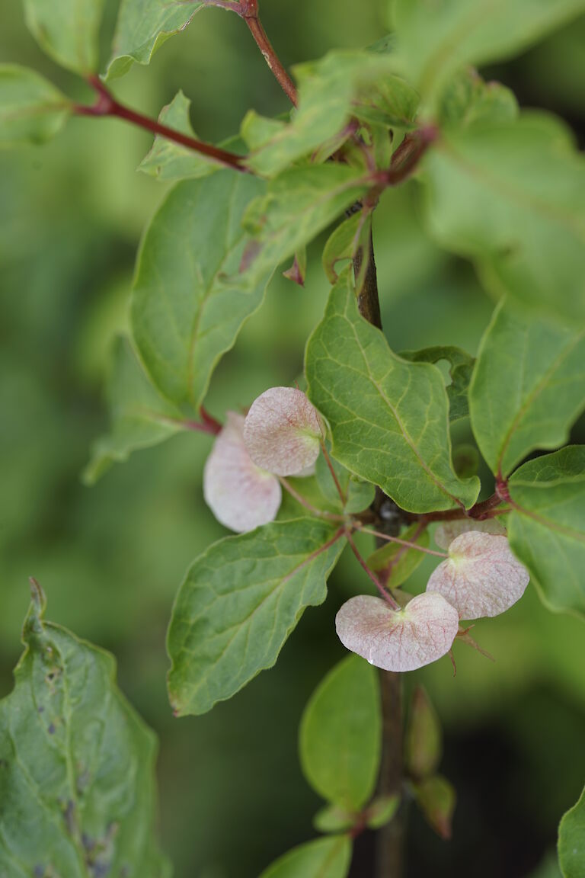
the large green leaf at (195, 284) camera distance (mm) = 291
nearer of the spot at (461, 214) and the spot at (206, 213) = spot at (461, 214)
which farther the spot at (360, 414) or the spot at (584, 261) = spot at (360, 414)
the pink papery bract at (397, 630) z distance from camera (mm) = 255
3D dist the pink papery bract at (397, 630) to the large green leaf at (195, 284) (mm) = 90
